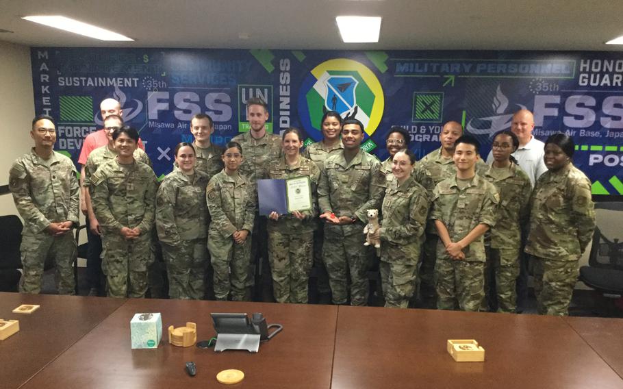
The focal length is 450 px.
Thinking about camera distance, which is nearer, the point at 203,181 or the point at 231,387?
the point at 231,387

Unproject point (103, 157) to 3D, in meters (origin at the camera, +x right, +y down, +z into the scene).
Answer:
(-1.91, -0.34, 4.18)

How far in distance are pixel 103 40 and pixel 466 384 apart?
4.96 meters

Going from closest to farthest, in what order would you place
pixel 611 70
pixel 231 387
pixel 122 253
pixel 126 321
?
1. pixel 231 387
2. pixel 126 321
3. pixel 122 253
4. pixel 611 70

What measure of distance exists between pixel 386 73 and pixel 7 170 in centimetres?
457

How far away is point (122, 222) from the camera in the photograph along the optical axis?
12.6 ft

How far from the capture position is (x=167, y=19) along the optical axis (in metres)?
3.82

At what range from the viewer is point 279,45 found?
512cm

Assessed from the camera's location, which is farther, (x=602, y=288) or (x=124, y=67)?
(x=124, y=67)

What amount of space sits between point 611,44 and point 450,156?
221cm

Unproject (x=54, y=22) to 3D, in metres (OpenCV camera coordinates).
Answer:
(-2.27, -1.52, 4.02)

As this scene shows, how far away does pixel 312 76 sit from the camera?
17.7ft

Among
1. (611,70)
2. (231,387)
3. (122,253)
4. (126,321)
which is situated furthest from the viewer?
(611,70)

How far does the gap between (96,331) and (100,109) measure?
427cm

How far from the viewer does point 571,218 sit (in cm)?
356

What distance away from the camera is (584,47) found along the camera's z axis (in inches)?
191

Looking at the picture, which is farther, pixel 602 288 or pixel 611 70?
pixel 611 70

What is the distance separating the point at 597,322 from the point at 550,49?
3.68 meters

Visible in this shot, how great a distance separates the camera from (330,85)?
5.38 meters

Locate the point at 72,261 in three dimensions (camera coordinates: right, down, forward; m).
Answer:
(-2.15, 0.61, 4.09)

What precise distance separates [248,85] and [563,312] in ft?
13.2

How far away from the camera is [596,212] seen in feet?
14.0

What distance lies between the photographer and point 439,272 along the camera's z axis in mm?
3635
